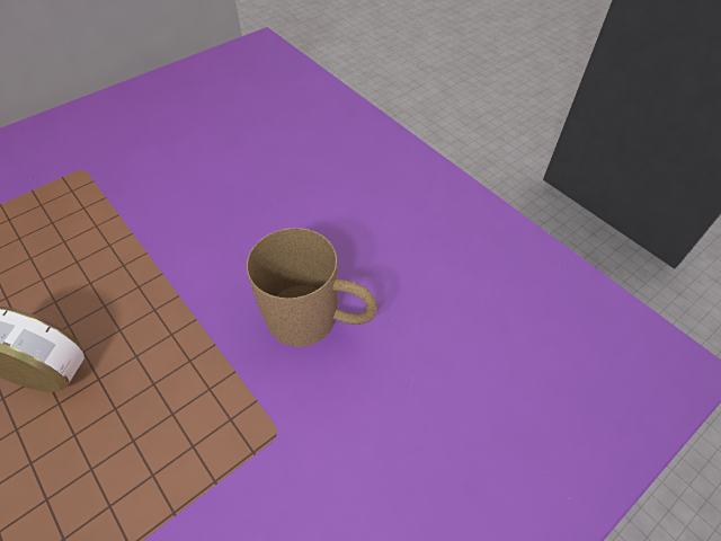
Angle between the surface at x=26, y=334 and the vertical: 57°
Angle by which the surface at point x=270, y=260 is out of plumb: 2°
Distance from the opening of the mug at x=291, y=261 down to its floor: 80 mm
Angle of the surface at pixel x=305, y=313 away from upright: 1°
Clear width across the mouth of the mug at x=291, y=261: 72 mm
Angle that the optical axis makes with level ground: 53°
